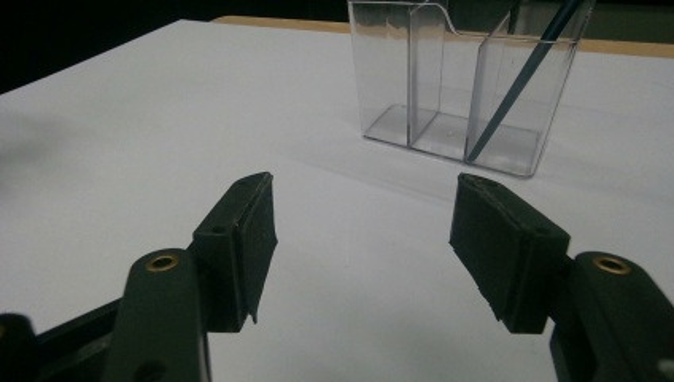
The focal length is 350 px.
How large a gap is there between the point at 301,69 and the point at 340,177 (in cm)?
20.5

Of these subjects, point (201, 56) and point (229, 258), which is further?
point (201, 56)

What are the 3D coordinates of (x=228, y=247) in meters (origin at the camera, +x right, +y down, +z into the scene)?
(-0.023, 0.012, 0.072)

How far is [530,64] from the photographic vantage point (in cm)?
17.3

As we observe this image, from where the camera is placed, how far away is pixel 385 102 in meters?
0.243

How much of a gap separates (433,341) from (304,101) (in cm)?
25.1

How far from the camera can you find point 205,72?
1.399ft

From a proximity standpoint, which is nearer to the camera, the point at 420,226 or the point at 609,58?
the point at 420,226

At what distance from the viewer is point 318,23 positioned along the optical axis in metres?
0.581

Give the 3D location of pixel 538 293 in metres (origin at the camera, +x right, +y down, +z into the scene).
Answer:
(0.041, 0.021, 0.070)

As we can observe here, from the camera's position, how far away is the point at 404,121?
24.3 centimetres

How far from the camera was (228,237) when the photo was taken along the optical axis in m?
0.071

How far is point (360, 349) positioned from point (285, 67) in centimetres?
33.8

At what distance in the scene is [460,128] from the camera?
0.721 feet

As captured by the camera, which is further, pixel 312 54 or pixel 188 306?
pixel 312 54

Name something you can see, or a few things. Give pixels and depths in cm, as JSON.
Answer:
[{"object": "stick", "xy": [522, 75], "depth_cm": 17.9}, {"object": "organizer", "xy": [461, 78], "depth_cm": 19.8}]

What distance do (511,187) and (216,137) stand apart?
238 mm

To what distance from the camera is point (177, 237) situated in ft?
0.723
